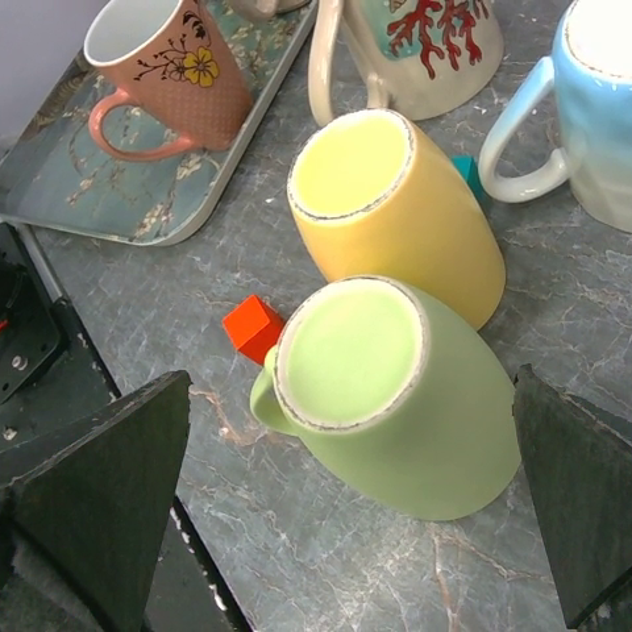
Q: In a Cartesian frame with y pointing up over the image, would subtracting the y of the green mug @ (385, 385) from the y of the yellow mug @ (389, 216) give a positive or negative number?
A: Positive
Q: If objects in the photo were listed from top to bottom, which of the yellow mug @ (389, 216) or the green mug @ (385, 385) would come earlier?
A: The yellow mug
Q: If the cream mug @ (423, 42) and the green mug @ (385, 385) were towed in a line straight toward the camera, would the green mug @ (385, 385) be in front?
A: Yes
